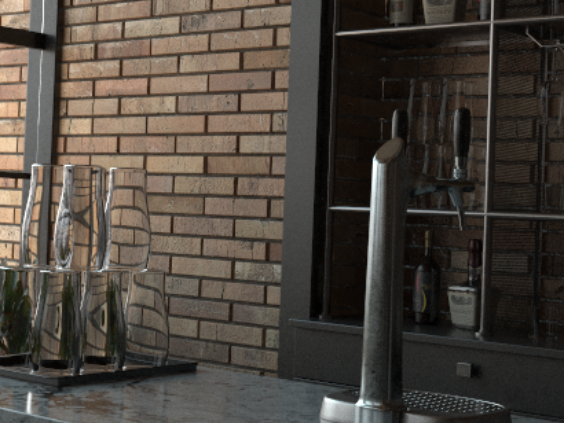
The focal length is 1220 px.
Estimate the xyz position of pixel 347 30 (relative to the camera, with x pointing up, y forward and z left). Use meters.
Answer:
(0.59, 3.97, -0.21)

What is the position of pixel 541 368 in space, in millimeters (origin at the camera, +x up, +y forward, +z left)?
(-429, 3436, -704)

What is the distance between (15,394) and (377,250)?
2.28 ft

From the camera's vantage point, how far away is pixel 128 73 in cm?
450

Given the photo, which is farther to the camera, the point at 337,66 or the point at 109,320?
the point at 337,66

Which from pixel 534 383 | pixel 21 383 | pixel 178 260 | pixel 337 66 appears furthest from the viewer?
pixel 178 260

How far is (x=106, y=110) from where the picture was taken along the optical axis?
15.0ft

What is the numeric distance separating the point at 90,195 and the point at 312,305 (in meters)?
1.73

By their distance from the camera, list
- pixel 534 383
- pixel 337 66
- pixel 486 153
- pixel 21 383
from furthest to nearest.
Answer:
pixel 337 66 → pixel 486 153 → pixel 534 383 → pixel 21 383

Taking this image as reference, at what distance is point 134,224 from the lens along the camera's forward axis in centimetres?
244

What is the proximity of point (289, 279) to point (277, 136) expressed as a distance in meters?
0.48

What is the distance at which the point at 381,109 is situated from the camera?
4307 millimetres

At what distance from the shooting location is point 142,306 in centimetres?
250

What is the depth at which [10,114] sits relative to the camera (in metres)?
4.64

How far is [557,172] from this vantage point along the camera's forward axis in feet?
12.9

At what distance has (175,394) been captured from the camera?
223 centimetres

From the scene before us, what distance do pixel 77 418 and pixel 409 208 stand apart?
205 cm

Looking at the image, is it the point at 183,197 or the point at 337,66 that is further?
the point at 183,197

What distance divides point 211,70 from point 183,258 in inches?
26.5

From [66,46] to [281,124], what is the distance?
1.11m

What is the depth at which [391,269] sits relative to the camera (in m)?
1.96

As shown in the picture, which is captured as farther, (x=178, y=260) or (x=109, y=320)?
(x=178, y=260)

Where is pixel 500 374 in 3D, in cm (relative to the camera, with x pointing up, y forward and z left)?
(-45, 351, -61)
